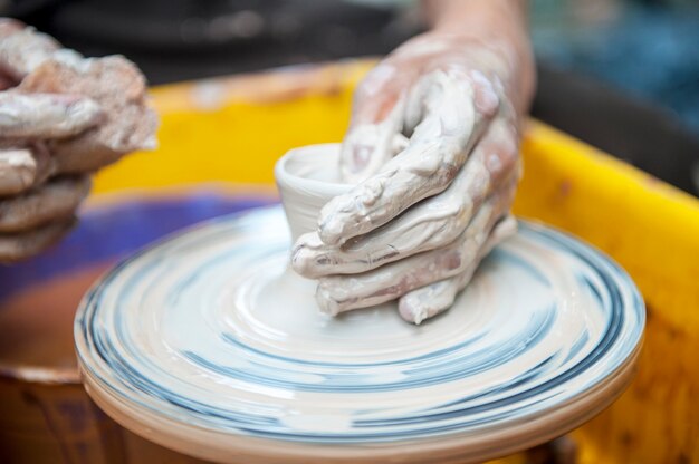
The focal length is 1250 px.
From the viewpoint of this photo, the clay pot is 0.592 metres away.
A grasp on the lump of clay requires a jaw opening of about 0.066 metres.
